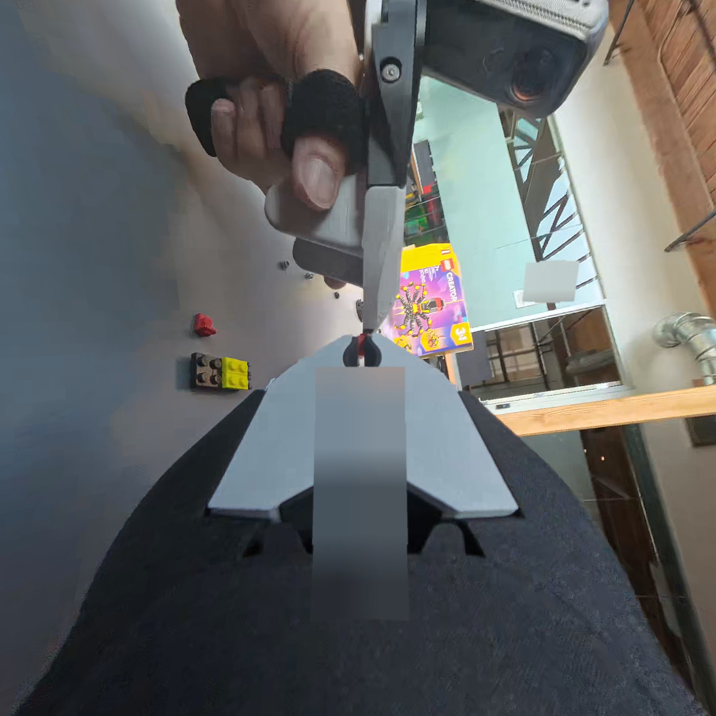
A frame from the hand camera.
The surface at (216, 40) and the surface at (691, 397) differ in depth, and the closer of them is the surface at (216, 40).
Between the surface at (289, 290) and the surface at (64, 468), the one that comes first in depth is the surface at (64, 468).
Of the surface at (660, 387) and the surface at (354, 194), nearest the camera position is the surface at (354, 194).
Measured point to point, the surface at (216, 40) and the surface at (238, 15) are 0.7 inches apart.
